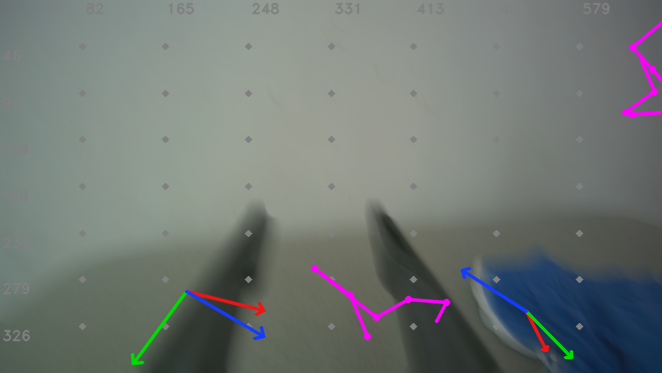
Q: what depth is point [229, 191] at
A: It's 0.521 metres away.
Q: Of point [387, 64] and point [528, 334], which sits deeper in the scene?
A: Point [387, 64].
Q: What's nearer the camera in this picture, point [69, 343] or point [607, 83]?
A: Point [69, 343], by the look of it.
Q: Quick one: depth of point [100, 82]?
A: 0.419 metres, roughly.
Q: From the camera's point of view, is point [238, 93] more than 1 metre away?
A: no
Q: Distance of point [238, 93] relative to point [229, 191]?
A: It's about 0.195 metres.
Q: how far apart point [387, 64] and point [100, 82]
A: Estimated: 0.502 metres.
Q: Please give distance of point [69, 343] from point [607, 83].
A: That's roughly 1.012 metres.
